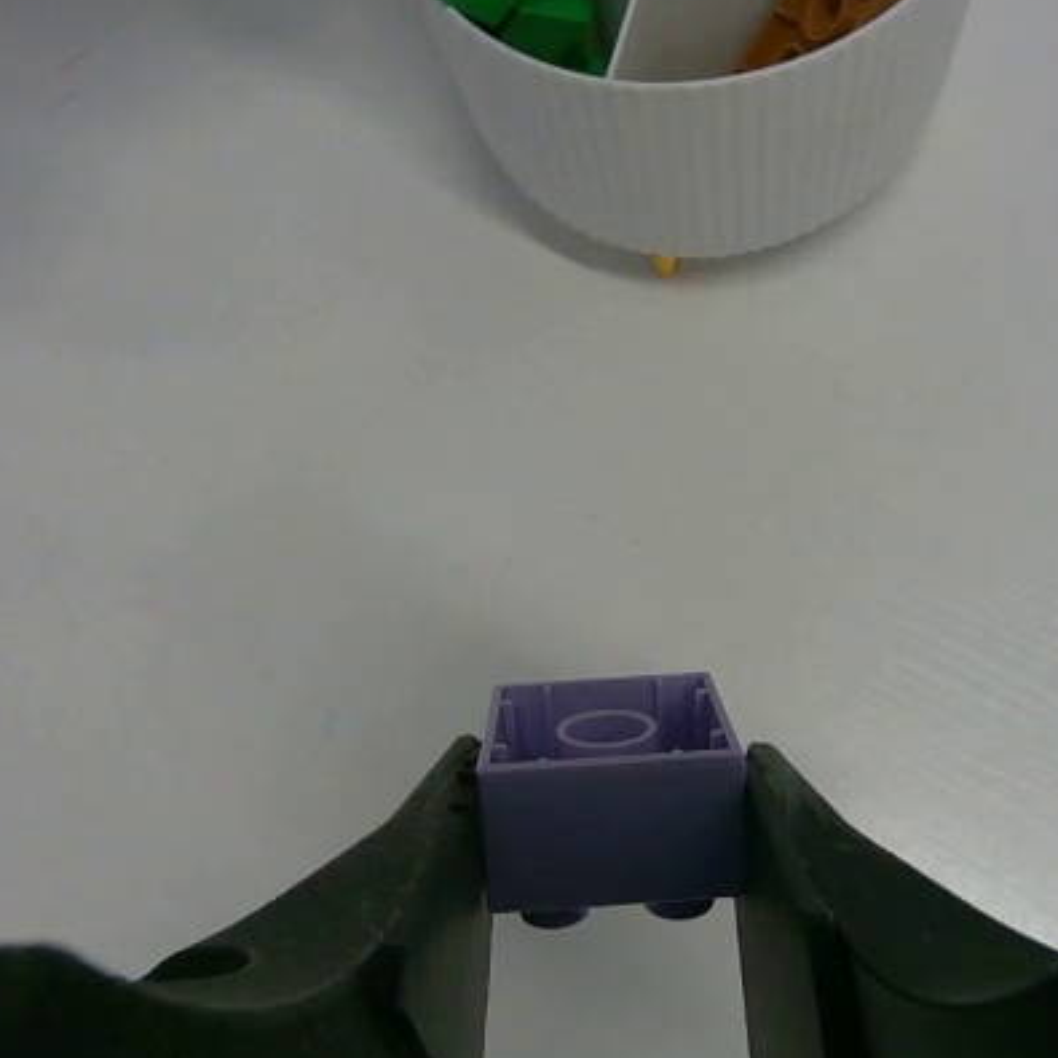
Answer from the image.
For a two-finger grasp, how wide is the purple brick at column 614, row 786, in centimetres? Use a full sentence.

The purple brick at column 614, row 786 has a width of 3.2 centimetres.

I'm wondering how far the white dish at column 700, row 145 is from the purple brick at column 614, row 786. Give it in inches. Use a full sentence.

Going straight from the purple brick at column 614, row 786 to the white dish at column 700, row 145 covers 7.3 inches.

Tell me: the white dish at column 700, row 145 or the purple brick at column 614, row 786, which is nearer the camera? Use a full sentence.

Between the white dish at column 700, row 145 and the purple brick at column 614, row 786, the one closer to the camera is the purple brick.

